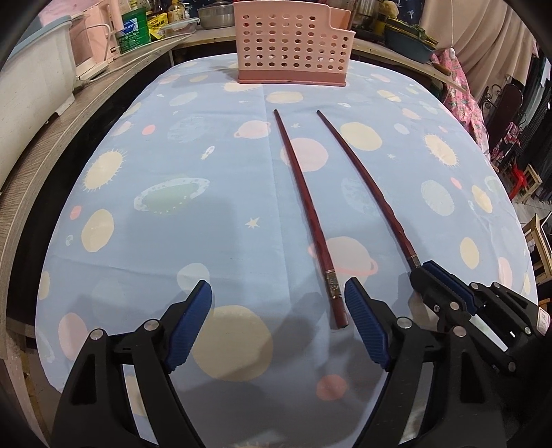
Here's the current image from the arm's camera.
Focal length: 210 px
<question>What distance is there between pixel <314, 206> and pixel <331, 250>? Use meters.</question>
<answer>0.039</answer>
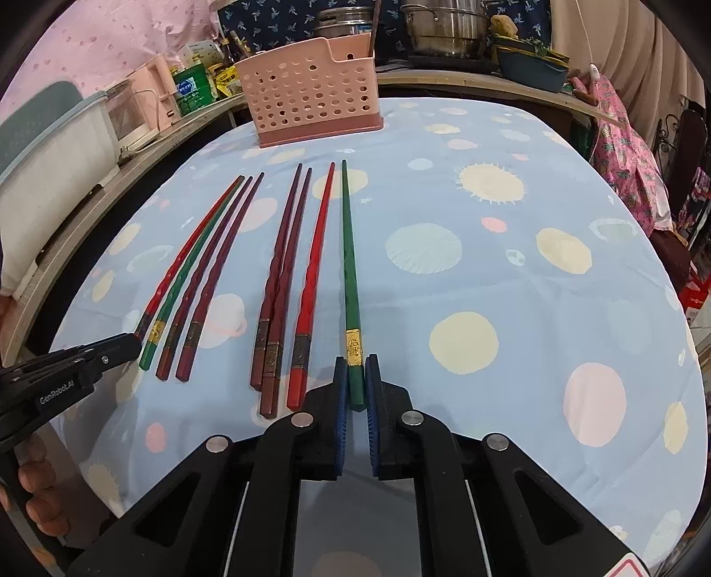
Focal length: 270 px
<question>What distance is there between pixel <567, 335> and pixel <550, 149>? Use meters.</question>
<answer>0.281</answer>
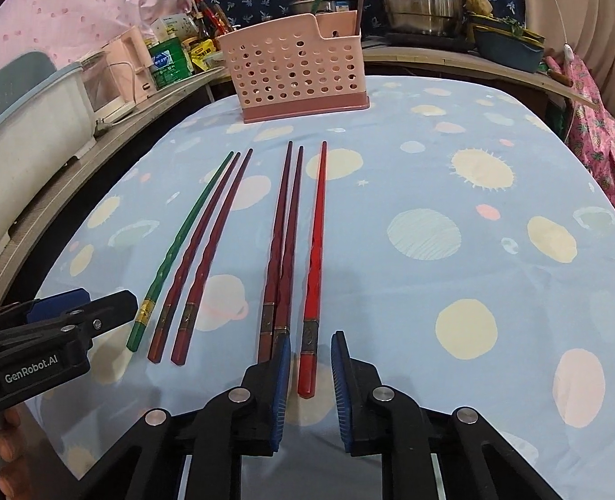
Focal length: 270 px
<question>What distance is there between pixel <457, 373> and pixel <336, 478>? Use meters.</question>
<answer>0.074</answer>
